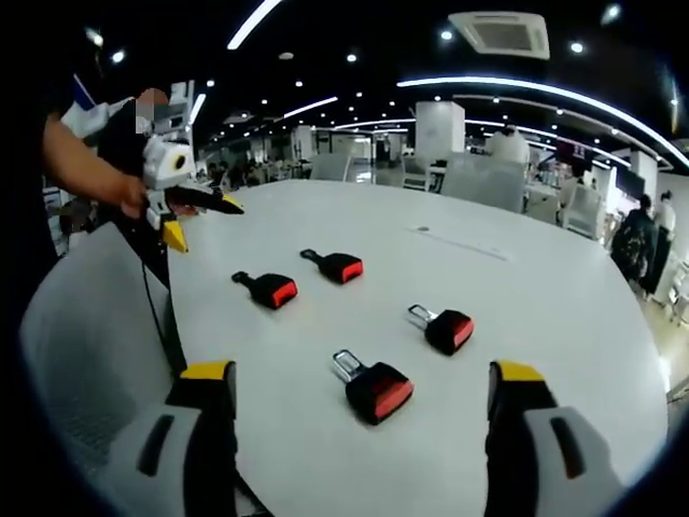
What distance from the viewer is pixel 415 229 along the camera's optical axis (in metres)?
0.603

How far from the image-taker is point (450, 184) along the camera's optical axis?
3.580ft

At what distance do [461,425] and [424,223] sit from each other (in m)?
0.589

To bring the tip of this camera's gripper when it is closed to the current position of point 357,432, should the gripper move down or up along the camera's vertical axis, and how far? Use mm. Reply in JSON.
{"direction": "down", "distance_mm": 87}

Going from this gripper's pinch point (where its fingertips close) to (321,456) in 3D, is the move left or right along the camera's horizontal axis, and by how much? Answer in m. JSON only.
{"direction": "left", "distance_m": 0.030}

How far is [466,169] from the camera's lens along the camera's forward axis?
3.345ft

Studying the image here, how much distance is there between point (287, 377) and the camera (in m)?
0.212

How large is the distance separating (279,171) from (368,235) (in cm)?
604.8

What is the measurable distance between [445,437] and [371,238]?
0.460 metres

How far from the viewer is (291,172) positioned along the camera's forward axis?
5.699 metres

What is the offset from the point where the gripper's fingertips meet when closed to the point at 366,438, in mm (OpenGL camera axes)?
(8, -90, -27)

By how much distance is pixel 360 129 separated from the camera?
600.0 centimetres

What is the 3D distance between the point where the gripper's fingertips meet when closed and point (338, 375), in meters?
0.109

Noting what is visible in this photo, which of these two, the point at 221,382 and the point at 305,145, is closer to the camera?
the point at 221,382

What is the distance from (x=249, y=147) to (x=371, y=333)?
7358 mm

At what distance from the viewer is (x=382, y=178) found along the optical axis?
5.655 meters

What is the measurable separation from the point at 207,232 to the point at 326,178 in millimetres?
1231

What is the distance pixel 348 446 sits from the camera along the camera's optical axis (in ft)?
0.479

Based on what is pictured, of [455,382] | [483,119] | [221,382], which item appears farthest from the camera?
[483,119]

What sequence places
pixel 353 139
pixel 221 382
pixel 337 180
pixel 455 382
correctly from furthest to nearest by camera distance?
pixel 353 139, pixel 337 180, pixel 455 382, pixel 221 382

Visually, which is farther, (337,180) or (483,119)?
(483,119)

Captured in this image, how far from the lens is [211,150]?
5.268m

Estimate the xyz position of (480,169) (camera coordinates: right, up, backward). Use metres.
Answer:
(0.661, 0.483, -0.963)

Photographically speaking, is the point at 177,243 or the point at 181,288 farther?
the point at 181,288

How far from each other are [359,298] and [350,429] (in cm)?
19.9

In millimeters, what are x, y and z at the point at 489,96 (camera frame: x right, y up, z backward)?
(3148, 3837, -3419)

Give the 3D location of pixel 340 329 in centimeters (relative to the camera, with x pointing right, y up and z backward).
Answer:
(-1.5, -8.4, -28.0)
